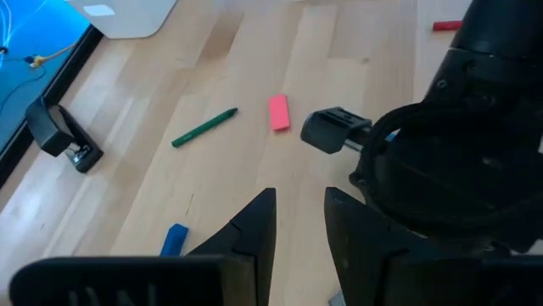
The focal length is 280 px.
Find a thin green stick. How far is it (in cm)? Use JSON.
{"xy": [204, 127], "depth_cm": 32.7}
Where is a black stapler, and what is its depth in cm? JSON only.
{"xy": [63, 135], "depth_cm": 32.1}
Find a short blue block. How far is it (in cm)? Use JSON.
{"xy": [175, 240], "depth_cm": 26.0}
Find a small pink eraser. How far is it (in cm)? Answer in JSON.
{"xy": [278, 110], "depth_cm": 30.8}
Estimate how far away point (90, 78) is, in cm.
45.6
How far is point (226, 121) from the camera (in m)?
0.328
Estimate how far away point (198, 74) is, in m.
0.383
